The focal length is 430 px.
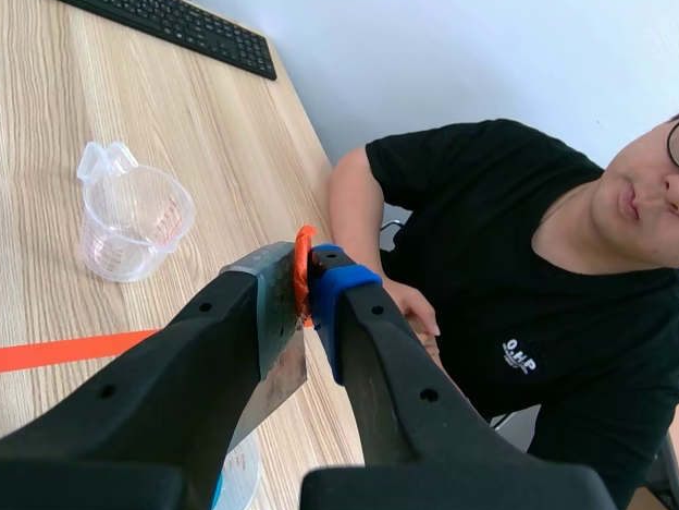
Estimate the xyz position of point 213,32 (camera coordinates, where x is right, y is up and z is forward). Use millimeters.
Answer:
(-225, 399, 754)

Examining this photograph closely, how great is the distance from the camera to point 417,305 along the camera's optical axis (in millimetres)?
537

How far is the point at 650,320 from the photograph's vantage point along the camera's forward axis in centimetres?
52.7

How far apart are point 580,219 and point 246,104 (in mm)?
542

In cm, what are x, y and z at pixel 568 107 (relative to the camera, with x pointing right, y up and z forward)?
(46.4, 29.9, 84.6)

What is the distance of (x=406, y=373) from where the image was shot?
7.1 centimetres

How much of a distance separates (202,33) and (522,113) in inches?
25.32

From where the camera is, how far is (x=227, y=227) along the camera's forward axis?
21.46 inches

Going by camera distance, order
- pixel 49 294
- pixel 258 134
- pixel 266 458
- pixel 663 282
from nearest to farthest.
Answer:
pixel 49 294 < pixel 266 458 < pixel 663 282 < pixel 258 134

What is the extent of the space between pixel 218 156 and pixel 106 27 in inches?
9.89

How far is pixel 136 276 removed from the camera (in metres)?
0.417

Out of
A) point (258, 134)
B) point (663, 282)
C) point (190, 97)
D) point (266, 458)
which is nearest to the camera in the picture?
point (266, 458)

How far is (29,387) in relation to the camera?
0.329 m

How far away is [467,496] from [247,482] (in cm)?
32.1

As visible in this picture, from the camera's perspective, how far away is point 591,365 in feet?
1.771

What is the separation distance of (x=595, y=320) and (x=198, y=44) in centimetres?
73.8

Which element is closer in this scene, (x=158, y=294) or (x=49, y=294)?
(x=49, y=294)

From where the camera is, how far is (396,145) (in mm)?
674

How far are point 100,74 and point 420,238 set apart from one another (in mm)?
508

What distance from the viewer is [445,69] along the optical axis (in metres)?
0.858

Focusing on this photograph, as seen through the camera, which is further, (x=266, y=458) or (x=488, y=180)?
(x=488, y=180)

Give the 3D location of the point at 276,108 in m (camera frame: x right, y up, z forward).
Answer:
(-0.114, 0.267, 0.772)
